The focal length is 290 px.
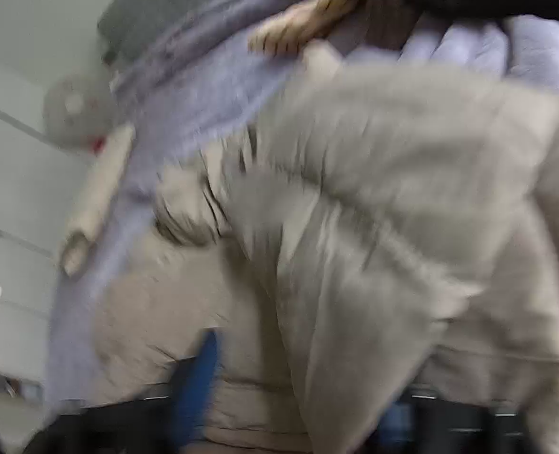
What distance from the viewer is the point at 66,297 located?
0.589 metres

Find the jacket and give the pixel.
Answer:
(388, 232)

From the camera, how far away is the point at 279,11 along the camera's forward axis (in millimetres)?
510

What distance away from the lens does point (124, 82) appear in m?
1.040

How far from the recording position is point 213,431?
0.143 m

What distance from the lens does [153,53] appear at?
0.938 m

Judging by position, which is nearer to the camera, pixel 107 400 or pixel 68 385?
pixel 107 400

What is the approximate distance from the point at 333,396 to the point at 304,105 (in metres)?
0.131

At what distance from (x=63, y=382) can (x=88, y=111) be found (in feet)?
5.410

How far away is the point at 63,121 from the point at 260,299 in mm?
1945

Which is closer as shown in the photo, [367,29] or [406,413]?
[406,413]

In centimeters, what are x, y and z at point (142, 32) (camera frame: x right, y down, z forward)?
(-67.4, -98.6, 107.6)

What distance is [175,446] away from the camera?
2.13 inches

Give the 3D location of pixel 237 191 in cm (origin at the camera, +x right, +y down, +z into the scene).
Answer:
(-2.6, -2.2, 17.8)

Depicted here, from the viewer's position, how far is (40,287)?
125.2 cm

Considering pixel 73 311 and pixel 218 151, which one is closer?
pixel 218 151

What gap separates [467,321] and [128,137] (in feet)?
2.835

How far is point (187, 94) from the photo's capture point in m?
0.603
